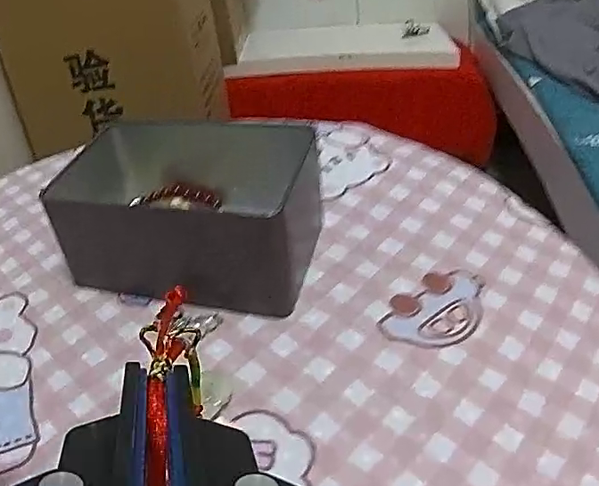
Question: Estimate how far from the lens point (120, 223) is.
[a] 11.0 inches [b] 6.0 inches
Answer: a

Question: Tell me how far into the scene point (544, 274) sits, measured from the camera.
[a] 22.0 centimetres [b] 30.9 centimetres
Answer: b

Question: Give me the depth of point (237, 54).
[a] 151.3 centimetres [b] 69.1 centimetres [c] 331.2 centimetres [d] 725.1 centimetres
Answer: a

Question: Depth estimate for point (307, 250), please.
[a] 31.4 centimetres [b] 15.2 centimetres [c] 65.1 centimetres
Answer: a

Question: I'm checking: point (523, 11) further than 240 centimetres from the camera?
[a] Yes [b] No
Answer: b

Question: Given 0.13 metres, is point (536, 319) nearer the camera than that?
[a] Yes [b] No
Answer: b

